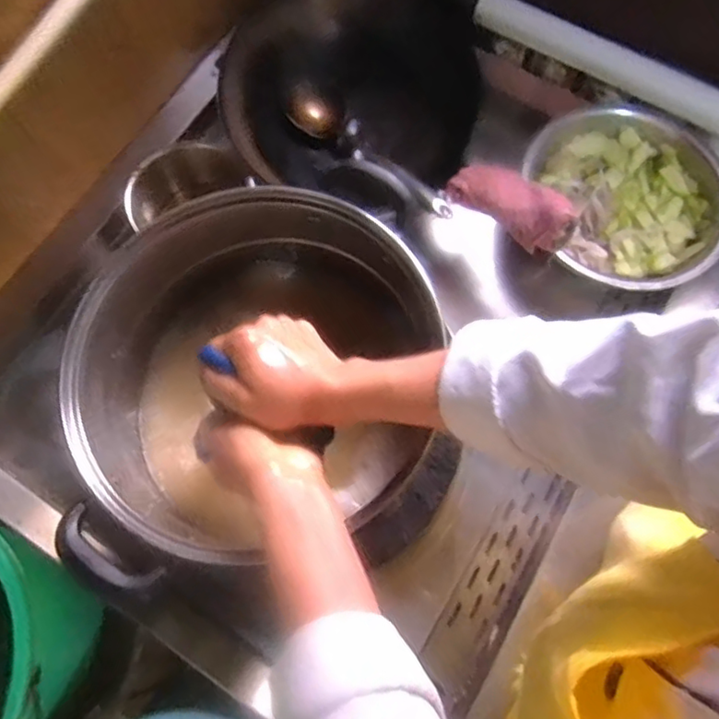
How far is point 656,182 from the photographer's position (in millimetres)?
785

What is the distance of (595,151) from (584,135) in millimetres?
26

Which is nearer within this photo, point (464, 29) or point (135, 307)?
point (135, 307)

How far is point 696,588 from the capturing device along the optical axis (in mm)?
366

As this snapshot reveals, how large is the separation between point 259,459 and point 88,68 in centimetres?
52.6

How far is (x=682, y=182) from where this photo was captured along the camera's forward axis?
78.1cm

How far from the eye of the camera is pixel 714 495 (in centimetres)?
30.3

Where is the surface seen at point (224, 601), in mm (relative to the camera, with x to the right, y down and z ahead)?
(-156, 276, 716)

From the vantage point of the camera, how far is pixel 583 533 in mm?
657

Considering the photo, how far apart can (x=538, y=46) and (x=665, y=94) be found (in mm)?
180

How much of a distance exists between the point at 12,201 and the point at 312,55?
0.411m

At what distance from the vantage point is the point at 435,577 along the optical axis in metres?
0.724

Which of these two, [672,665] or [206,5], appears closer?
[672,665]

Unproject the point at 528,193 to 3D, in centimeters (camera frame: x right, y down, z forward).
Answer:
(19.2, -19.0, 67.3)

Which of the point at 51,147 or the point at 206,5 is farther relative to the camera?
the point at 206,5

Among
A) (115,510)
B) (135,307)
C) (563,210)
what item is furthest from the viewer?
(563,210)

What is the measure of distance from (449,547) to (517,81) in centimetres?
65.3

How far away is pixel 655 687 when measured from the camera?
31.7 cm

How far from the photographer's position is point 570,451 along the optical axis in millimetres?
380

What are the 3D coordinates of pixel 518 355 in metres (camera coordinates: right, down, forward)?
(0.102, -0.004, 0.391)

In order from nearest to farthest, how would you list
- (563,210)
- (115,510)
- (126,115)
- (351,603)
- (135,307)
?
(351,603)
(115,510)
(135,307)
(563,210)
(126,115)

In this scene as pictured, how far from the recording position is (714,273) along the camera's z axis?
80.3 cm

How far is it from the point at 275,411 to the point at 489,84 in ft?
2.188
